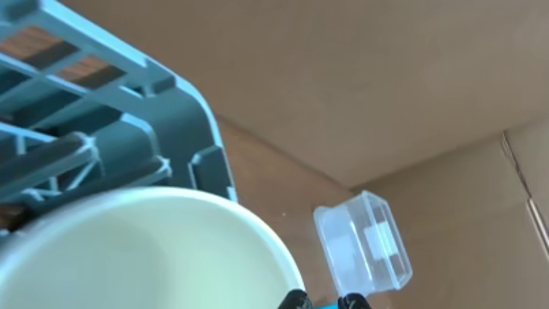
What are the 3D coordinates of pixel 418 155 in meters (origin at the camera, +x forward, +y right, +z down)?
(1.127, 0.380, 0.003)

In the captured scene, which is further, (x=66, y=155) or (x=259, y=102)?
(x=259, y=102)

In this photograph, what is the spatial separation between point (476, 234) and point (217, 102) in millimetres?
945

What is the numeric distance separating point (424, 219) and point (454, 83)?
662mm

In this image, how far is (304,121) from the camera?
26.79 inches

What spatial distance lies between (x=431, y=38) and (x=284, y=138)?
291 mm

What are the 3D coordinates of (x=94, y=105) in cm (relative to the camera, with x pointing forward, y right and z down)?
(28.1, -10.7, -3.0)

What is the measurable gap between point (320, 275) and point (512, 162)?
772 mm

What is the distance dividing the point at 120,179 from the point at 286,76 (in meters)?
0.32

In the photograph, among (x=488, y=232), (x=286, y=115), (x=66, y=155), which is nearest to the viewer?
(x=66, y=155)

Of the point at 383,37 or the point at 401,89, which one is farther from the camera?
the point at 401,89

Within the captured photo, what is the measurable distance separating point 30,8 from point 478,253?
1.24 m

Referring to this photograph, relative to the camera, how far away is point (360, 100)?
65.3cm

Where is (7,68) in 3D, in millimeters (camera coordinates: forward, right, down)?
(224, -125, -41)

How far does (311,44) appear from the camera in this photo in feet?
1.55

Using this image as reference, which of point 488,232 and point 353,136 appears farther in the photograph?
point 488,232

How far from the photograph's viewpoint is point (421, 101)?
72.7 centimetres

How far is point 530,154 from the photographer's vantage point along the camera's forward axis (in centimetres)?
116.6

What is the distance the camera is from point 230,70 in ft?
1.60

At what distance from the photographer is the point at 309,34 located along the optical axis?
455 millimetres

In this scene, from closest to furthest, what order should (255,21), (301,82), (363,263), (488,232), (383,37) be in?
(255,21), (383,37), (301,82), (363,263), (488,232)

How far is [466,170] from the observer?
122.7cm

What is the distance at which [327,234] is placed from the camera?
0.82 m
